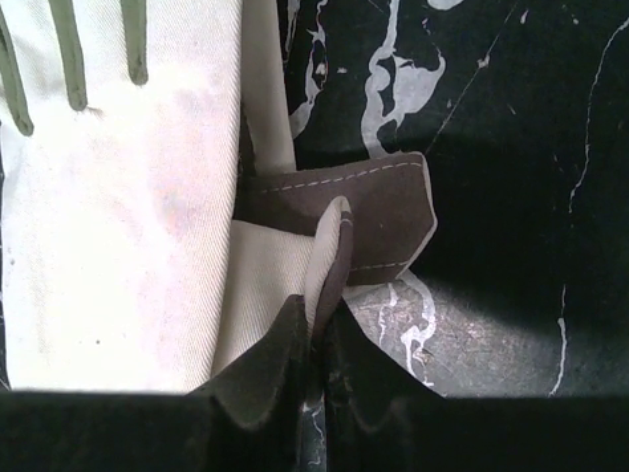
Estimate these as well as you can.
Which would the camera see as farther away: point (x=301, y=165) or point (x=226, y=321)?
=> point (x=301, y=165)
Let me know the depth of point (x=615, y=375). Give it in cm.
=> 15.3 cm
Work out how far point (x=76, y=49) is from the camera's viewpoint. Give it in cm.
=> 17.0 cm
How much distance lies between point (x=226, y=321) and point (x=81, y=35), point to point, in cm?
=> 10.3 cm
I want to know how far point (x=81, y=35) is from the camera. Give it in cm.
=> 16.7 cm
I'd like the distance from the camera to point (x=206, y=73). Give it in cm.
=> 14.4 cm
